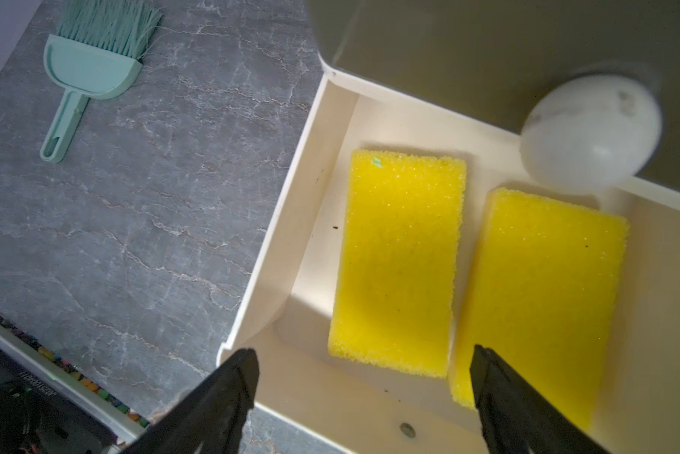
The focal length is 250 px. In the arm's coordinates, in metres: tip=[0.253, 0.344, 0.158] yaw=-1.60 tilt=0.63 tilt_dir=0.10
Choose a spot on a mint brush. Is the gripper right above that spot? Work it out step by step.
Mint brush: at (91, 59)
Going straight down, the gripper lands at: (369, 332)
Error right in the picture ≈ -0.321 m
Error up in the picture ≈ 0.247 m
Picture right, in the arm's axes = (cos(yaw), sin(yaw)) = (cos(-1.60), sin(-1.60)) = (-0.029, -1.000)
Picture up, in the arm's axes = (-sin(yaw), cos(yaw)) = (1.000, -0.029)
Move = error right × picture right + error up × picture up = -0.321 × (-0.029, -1.000) + 0.247 × (1.000, -0.029) = (0.256, 0.314) m
Target = tip + move = (0.253, 0.344) + (0.256, 0.314) = (0.509, 0.658) m
Length of the move = √(0.256² + 0.314²) = 0.405 m
Lined up (within 0.02 m)? 0.405 ≥ 0.02, so no
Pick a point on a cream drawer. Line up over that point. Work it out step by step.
Cream drawer: at (295, 220)
Going straight down, the gripper lands at: (369, 332)
Error right in the picture ≈ -0.041 m
Error up in the picture ≈ 0.058 m
Picture right, in the arm's axes = (cos(yaw), sin(yaw)) = (cos(-1.60), sin(-1.60)) = (-0.029, -1.000)
Picture up, in the arm's axes = (-sin(yaw), cos(yaw)) = (1.000, -0.029)
Move = error right × picture right + error up × picture up = -0.041 × (-0.029, -1.000) + 0.058 × (1.000, -0.029) = (0.059, 0.039) m
Target = tip + move = (0.253, 0.344) + (0.059, 0.039) = (0.312, 0.383) m
Length of the move = √(0.059² + 0.039²) = 0.071 m
Lined up to begin with (within 0.02 m)? 0.071 ≥ 0.02, so no
